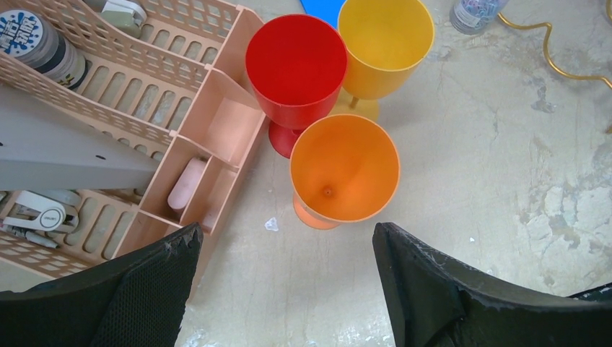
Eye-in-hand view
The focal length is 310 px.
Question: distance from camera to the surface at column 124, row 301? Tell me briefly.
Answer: Its depth is about 8.3cm.

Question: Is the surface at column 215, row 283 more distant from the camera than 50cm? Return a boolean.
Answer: false

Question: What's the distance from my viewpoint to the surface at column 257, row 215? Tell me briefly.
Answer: Depth: 38.1cm.

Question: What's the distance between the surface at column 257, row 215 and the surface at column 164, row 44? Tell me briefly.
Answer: About 26.8cm, straight-line.

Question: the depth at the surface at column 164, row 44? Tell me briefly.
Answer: Somewhere near 42.1cm.

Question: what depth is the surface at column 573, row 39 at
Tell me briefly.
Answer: Somewhere near 47.0cm.

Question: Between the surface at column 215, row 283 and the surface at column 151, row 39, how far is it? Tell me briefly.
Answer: Straight line: 33.3cm.

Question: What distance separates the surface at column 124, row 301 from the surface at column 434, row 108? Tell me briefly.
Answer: Somewhere around 43.0cm.

